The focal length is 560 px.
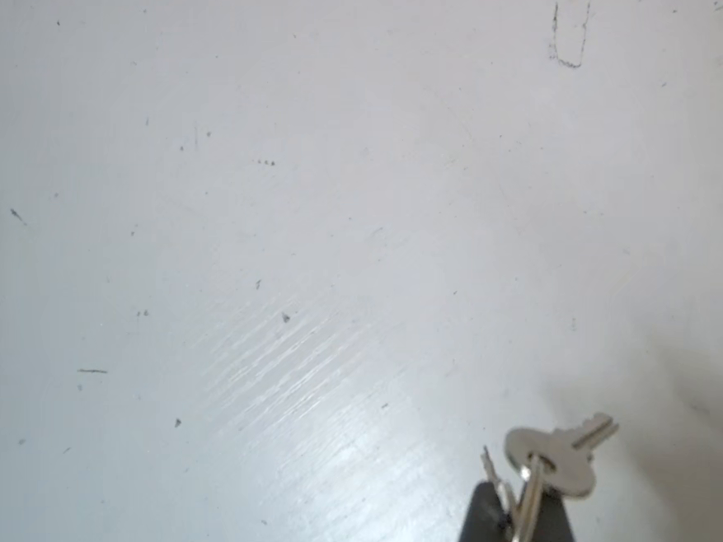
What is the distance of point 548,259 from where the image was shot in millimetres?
159

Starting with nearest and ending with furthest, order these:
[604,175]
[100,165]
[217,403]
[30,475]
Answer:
[604,175] → [217,403] → [30,475] → [100,165]

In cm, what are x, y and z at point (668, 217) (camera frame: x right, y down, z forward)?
(8.9, -1.4, 14.5)

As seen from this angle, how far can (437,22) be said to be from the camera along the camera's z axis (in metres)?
0.20

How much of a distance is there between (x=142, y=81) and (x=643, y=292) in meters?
0.21

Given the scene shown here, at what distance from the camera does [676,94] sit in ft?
0.49

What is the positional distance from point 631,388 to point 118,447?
162 millimetres

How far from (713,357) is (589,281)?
1.52 inches

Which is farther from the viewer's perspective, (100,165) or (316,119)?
(100,165)

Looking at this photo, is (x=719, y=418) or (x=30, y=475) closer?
(x=719, y=418)

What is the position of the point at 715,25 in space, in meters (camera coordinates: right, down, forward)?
(0.112, -0.073, 0.148)

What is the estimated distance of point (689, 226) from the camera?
0.464 ft

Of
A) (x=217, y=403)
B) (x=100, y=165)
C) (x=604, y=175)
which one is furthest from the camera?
(x=100, y=165)

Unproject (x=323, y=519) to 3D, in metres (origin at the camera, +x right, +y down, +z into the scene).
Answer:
(-0.007, 0.065, 0.175)

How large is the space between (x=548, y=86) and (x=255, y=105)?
112 millimetres

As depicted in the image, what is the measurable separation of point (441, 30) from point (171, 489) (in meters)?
0.17

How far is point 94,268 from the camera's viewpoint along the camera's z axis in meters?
0.24

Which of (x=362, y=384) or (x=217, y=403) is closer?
(x=362, y=384)

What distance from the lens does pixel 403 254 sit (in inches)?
7.14

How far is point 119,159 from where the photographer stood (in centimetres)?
24.6

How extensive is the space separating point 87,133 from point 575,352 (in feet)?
0.69

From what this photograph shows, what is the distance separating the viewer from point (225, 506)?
190mm

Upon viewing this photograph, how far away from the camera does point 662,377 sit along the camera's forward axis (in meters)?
0.14
